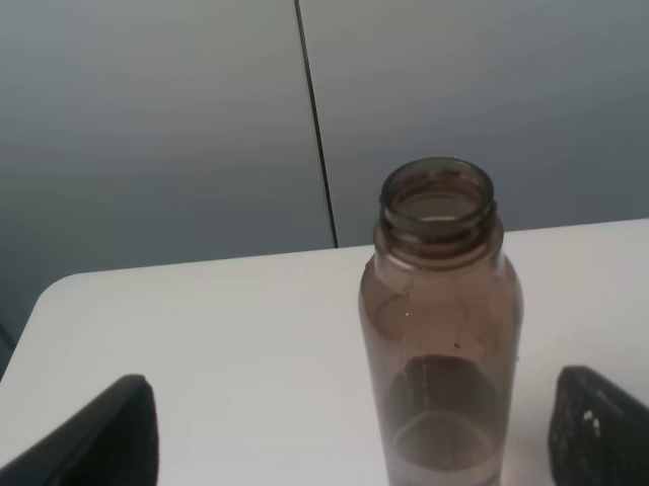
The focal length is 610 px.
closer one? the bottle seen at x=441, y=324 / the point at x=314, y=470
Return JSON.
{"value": "bottle seen at x=441, y=324"}
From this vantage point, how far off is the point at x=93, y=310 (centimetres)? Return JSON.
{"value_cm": 47.6}
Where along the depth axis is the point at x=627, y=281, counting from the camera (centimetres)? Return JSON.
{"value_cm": 43.2}
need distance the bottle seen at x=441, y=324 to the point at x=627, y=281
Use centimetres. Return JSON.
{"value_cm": 27.5}
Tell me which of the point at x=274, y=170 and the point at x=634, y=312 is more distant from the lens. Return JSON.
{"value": "point at x=274, y=170"}
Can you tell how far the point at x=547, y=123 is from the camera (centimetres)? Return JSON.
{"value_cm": 58.7}
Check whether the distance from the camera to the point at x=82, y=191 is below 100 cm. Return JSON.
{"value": true}
